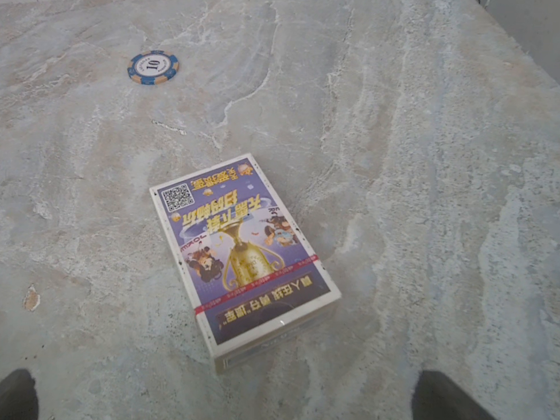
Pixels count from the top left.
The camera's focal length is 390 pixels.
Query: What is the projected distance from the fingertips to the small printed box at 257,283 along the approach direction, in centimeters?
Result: 6.6 centimeters
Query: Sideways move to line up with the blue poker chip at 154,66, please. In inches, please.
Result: left 2.3 inches
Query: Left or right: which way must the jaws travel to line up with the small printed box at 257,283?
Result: right
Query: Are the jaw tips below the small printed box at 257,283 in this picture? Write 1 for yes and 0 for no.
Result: 1
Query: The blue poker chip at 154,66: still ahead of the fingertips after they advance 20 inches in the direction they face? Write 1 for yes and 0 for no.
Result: 0
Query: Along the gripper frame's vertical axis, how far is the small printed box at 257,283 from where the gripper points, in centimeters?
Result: down 3.0 centimeters
